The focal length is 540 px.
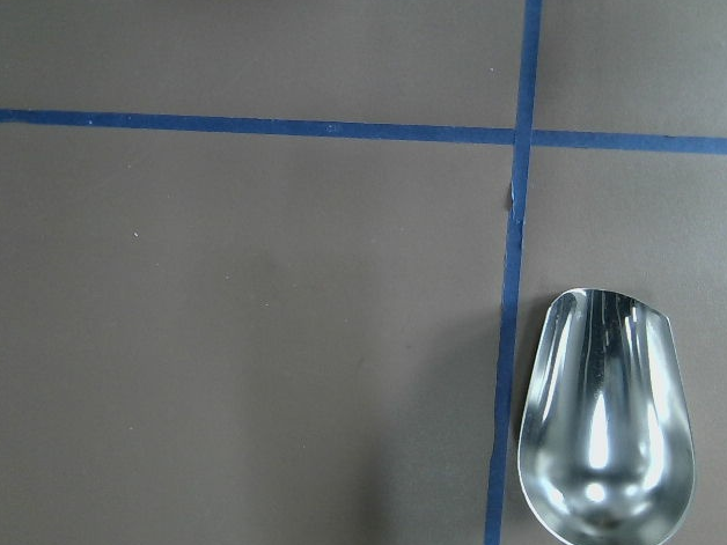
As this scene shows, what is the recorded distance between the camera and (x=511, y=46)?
1.102ft

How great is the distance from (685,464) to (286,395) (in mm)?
248

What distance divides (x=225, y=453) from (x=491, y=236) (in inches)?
8.98

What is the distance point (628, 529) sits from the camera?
1.061 feet

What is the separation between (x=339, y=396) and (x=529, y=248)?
0.156 metres

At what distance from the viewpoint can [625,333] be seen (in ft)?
1.055

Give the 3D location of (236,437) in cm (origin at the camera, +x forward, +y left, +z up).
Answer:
(36.1, 8.5, -11.1)

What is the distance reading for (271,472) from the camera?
360 millimetres

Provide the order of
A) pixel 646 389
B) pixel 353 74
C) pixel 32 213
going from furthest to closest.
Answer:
1. pixel 32 213
2. pixel 353 74
3. pixel 646 389

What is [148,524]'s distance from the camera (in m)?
0.369

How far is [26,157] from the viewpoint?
36.8 centimetres

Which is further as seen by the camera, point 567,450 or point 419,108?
point 419,108

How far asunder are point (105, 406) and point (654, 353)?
35.7 cm

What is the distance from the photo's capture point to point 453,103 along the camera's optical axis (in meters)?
0.340

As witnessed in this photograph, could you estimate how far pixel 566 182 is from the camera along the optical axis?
13.22 inches

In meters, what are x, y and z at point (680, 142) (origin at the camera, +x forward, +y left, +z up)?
(0.329, -0.195, 0.080)

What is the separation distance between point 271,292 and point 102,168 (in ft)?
0.471

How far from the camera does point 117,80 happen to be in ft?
1.182

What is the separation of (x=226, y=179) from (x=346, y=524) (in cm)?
24.3

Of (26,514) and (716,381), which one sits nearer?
(716,381)

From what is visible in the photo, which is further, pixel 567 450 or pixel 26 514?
pixel 26 514

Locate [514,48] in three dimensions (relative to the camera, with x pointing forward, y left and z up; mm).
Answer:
(336, -95, 141)

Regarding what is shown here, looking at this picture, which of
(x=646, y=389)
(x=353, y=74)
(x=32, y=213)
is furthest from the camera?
(x=32, y=213)
